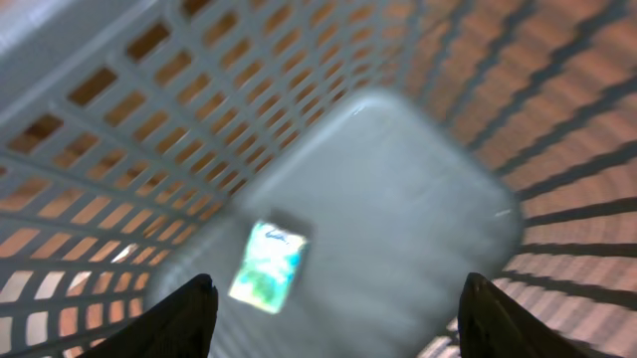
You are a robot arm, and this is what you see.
the small shiny green packet measured length: 0.077 meters
the small shiny green packet measured width: 0.052 meters
depth of the small shiny green packet: 0.312 meters
